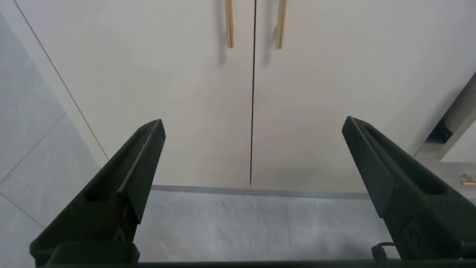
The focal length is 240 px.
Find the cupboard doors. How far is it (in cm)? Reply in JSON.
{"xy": [335, 112], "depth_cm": 47.5}
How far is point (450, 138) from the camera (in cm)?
51.3
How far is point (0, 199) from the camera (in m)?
0.416
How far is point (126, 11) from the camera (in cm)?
37.6
